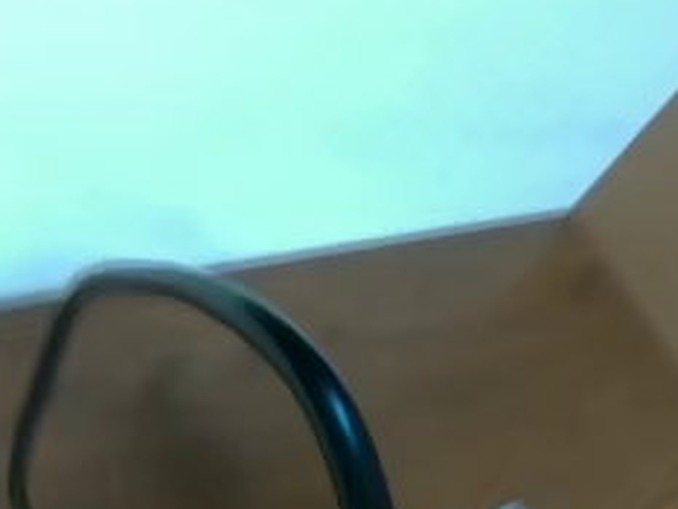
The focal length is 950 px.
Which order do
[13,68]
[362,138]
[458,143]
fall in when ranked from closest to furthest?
[13,68], [362,138], [458,143]

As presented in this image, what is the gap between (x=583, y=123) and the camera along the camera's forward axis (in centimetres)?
85.0

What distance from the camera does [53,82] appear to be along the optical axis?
48.0cm

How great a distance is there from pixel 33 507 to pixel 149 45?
26.1 centimetres

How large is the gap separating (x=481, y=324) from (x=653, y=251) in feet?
0.769

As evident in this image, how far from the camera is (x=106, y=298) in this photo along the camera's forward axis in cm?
64.8

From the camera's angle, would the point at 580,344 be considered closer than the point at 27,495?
No

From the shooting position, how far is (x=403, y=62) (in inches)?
24.61

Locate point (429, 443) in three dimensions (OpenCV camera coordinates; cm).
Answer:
(6.9, 14.3, 70.5)

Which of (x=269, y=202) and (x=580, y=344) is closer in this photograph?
(x=269, y=202)

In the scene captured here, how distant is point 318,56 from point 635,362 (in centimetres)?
49.7

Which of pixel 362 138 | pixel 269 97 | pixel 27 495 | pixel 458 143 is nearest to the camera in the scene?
pixel 27 495

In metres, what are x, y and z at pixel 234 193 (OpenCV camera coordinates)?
(-0.069, -0.040, 0.648)

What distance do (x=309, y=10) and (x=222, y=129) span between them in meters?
0.094

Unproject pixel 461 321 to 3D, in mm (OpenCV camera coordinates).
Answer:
(107, 58, 814)

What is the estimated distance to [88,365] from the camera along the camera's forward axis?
60.9 cm

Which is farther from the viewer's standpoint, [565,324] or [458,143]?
[565,324]

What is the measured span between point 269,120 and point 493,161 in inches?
11.19

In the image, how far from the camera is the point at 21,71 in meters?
0.465

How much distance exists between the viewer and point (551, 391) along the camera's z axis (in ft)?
2.663

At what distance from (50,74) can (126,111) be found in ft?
0.189

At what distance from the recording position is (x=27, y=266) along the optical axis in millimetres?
595

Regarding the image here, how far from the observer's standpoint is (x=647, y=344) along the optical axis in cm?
93.0
